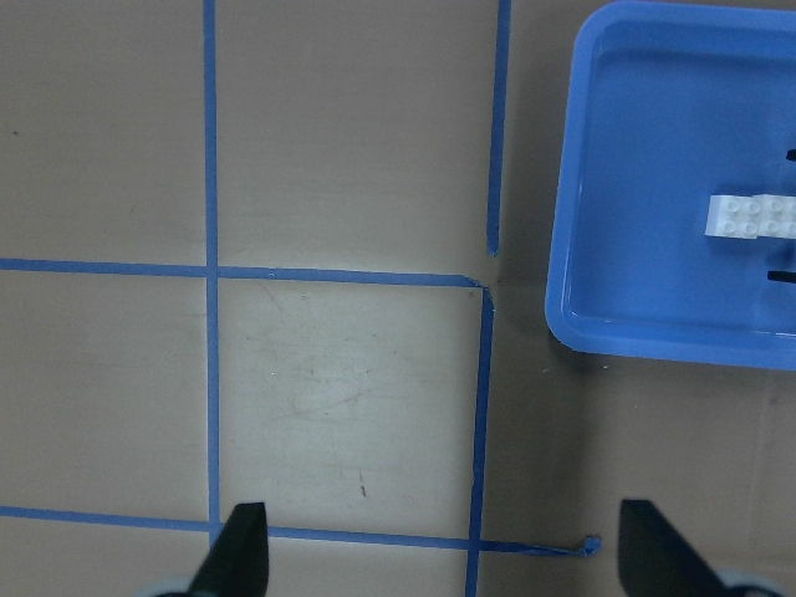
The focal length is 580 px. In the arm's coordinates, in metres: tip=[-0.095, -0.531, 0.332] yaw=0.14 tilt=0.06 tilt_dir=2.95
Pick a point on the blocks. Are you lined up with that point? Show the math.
Blocks: pixel (753, 217)
Going straight down, the gripper lands at: (441, 329)
Offset right in the image ≈ 0.246 m
Offset up in the image ≈ 0.090 m
Image right, in the arm's axes = (cos(yaw), sin(yaw)) = (cos(0.14), sin(0.14)) = (0.990, 0.140)
Image up, in the arm's axes = (-sin(yaw), cos(yaw)) = (-0.140, 0.990)
Move = offset right · image right + offset up · image up = 0.246 · (0.990, 0.140) + 0.090 · (-0.140, 0.990) = (0.231, 0.124) m
Goal = tip + move = (-0.095, -0.531) + (0.231, 0.124) = (0.136, -0.407) m
Distance to move = √(0.231² + 0.124²) = 0.262 m
Lined up (within 0.02 m)? 0.262 ≥ 0.02, so no
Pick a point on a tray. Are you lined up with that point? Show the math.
Tray: pixel (648, 187)
Going straight down, the gripper lands at: (441, 329)
Offset right in the image ≈ 0.172 m
Offset up in the image ≈ 0.116 m
Image right, in the arm's axes = (cos(yaw), sin(yaw)) = (cos(0.14), sin(0.14)) = (0.990, 0.140)
Image up, in the arm's axes = (-sin(yaw), cos(yaw)) = (-0.140, 0.990)
Move = offset right · image right + offset up · image up = 0.172 · (0.990, 0.140) + 0.116 · (-0.140, 0.990) = (0.154, 0.139) m
Goal = tip + move = (-0.095, -0.531) + (0.154, 0.139) = (0.059, -0.392) m
Distance to move = √(0.154² + 0.139²) = 0.207 m
Lined up (within 0.02 m)? 0.207 ≥ 0.02, so no
